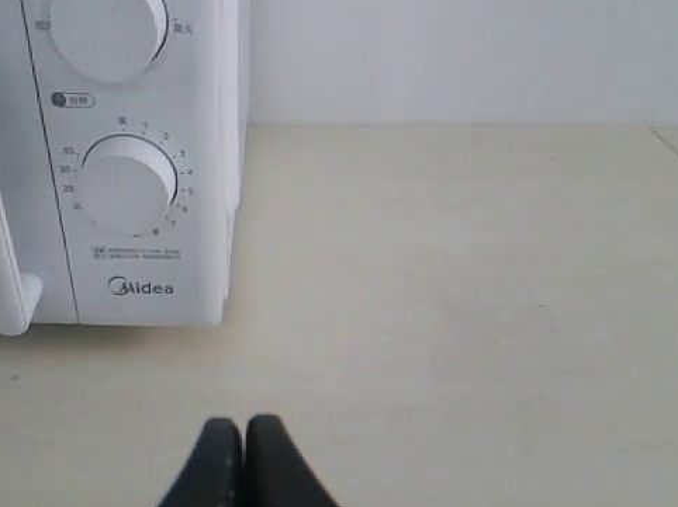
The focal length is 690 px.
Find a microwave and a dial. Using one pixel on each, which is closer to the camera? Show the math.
Microwave: pixel (23, 141), depth ≈ 32.5 cm
Dial: pixel (110, 16), depth ≈ 27.2 cm
Comparison: 27.2 < 32.5
Closer: dial
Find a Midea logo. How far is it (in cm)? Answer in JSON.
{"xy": [120, 285], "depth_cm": 37.5}
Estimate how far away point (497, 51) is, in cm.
62.2
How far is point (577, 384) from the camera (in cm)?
37.8
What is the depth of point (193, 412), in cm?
36.3
